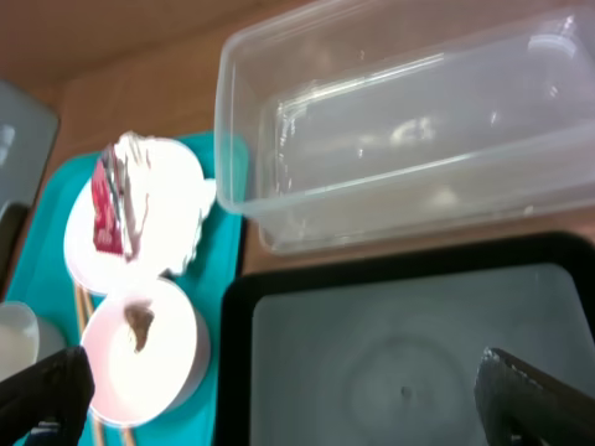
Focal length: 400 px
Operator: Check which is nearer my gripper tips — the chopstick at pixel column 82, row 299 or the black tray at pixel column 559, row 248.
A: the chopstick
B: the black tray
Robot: B
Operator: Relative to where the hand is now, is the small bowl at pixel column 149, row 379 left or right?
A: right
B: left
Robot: B
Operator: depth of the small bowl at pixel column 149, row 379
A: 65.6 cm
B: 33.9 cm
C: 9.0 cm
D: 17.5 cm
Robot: B
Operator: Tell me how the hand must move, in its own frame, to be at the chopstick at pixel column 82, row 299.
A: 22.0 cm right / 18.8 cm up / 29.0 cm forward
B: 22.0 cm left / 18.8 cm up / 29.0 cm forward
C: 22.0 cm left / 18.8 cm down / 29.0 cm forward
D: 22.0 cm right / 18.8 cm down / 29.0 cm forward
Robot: C
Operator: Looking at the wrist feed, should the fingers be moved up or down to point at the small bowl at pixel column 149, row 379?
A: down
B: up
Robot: A
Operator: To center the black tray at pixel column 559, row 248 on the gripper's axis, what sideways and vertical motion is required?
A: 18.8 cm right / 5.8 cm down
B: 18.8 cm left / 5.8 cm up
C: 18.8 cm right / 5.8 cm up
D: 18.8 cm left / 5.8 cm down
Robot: A
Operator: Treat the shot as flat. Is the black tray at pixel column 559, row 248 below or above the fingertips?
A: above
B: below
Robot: A
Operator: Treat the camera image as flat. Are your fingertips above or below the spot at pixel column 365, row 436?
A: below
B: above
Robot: B
